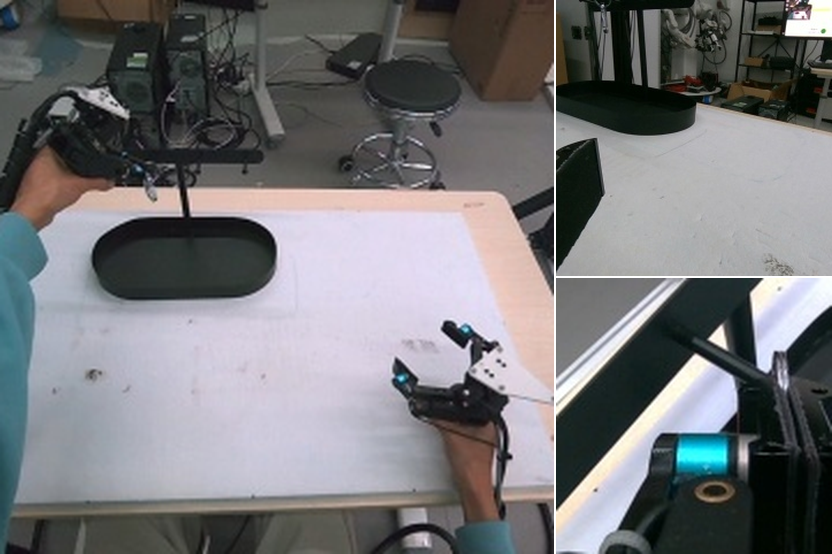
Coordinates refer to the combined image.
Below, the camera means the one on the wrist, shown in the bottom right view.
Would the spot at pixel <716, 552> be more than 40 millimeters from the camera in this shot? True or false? True.
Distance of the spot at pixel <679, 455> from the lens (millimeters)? 89 millimeters.
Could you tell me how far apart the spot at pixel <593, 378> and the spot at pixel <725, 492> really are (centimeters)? 5.5 centimeters.
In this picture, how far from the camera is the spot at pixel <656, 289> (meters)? 1.205 meters.
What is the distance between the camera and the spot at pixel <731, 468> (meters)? 0.087 meters.
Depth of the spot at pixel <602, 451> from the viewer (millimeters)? 132 millimeters.
